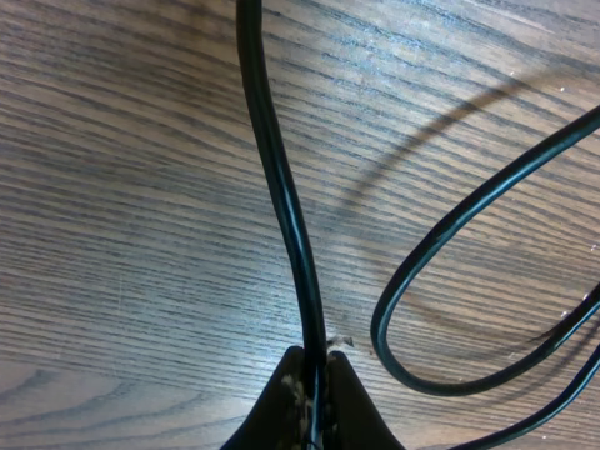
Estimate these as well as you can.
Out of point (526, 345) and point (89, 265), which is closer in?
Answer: point (89, 265)
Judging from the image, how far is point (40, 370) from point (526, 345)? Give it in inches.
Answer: 7.8
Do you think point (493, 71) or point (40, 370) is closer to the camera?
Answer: point (493, 71)
